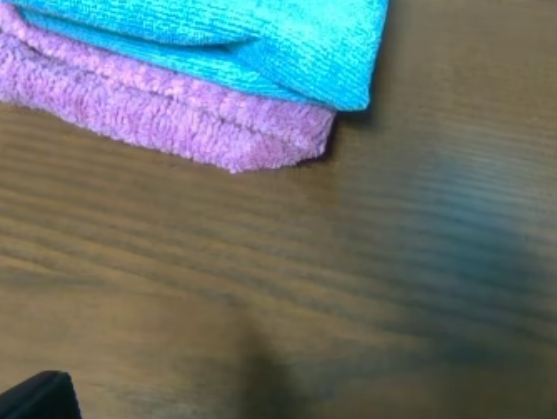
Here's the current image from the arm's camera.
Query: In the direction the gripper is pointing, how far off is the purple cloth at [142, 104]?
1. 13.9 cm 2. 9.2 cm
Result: 1. 13.9 cm
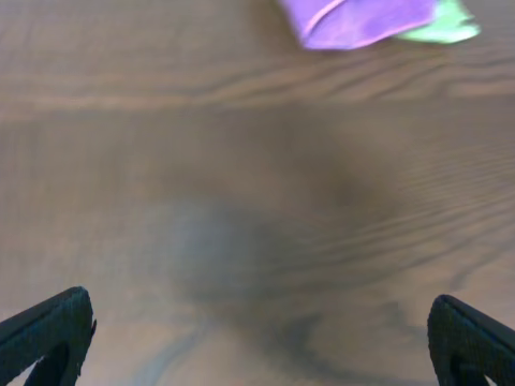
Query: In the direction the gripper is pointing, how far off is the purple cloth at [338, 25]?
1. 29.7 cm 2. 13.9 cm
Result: 1. 29.7 cm
